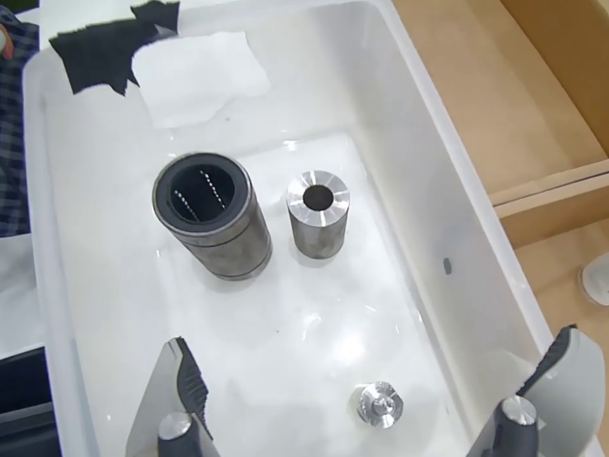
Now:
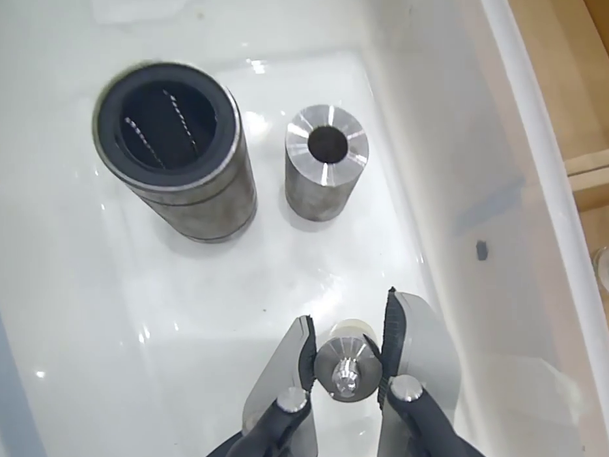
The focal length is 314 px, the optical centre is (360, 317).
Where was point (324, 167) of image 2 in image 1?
[316, 214]
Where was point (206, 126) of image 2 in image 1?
[229, 192]
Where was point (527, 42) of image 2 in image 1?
[492, 101]
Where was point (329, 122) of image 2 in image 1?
[314, 180]
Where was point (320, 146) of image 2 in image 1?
[312, 200]
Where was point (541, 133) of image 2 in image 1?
[467, 167]
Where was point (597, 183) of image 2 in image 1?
[542, 203]
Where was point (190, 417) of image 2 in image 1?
[215, 423]
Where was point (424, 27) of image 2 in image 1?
[387, 106]
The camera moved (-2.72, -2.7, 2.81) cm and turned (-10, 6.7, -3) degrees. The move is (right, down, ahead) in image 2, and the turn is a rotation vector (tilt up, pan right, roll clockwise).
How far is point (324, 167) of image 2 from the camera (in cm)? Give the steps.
Match in image 1: (316, 214)
Lens distortion: small
With the camera's turn undone = (316, 214) rotated by (10, -6.7, 3) degrees = (280, 142)
Shift in x = 280 - 324 = -44 px
Pixels from centre = 280 - 360 = -80 px
Depth = (focal length * move right - pixels from centre * move ahead) / shift = (314 * (-2.72) - (-80) * 2.81) / (-44) = (-854.08 - (-224.8)) / (-44) = -629.28 / (-44) = 14.3 cm
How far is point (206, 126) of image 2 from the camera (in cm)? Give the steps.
Match in image 1: (229, 192)
Lens distortion: small
With the camera's turn undone = (229, 192) rotated by (10, -6.7, 3) degrees = (177, 103)
Shift in x = 177 - 206 = -29 px
Pixels from centre = 177 - 360 = -183 px
Depth = (focal length * move right - pixels from centre * move ahead) / shift = (314 * (-2.72) - (-183) * 2.81) / (-29) = (-854.08 - (-514.23)) / (-29) = -339.85 / (-29) = 11.7 cm
